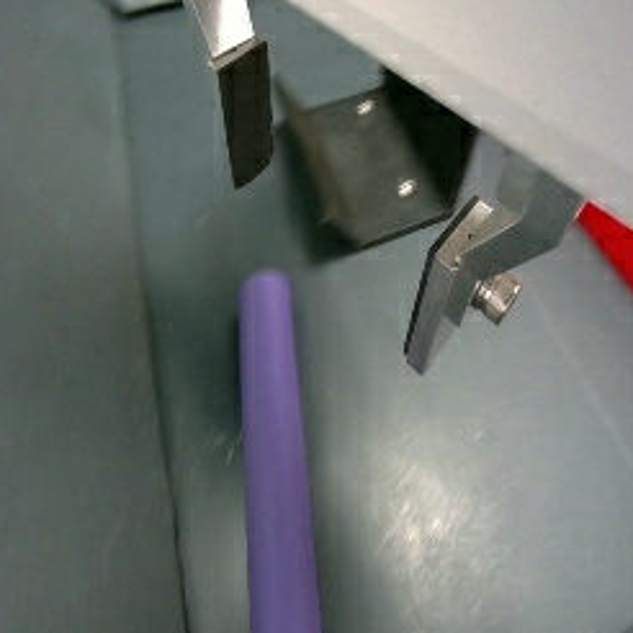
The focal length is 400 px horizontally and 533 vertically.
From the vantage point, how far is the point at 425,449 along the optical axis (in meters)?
0.230

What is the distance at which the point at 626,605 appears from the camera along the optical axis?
7.81 inches

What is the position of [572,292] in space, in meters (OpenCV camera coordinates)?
(0.176, -0.013, 0.276)

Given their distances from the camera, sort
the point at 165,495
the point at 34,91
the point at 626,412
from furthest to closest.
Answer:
the point at 34,91, the point at 626,412, the point at 165,495

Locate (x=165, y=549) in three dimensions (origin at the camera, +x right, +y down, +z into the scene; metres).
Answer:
(-0.073, 0.085, 0.192)

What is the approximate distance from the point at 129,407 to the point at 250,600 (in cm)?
10.0

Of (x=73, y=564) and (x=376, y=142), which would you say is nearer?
(x=73, y=564)

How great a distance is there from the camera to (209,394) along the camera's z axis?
242 mm

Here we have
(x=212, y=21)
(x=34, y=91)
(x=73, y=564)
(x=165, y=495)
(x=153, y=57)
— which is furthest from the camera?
(x=153, y=57)

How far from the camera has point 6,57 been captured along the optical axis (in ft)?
0.895

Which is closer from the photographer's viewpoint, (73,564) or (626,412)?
(73,564)

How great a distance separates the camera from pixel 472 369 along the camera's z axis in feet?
0.825

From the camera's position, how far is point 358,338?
0.259 metres

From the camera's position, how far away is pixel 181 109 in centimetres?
35.3

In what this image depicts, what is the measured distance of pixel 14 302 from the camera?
19.6cm

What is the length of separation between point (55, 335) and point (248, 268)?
0.121m

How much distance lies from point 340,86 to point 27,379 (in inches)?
11.88

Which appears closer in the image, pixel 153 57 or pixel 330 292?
pixel 330 292

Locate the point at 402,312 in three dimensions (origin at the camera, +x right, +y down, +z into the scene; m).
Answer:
(0.057, -0.002, 0.268)

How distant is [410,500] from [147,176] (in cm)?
26.5

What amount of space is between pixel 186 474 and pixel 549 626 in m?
0.193

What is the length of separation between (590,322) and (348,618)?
210 millimetres

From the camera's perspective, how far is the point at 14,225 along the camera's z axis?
21.6 centimetres
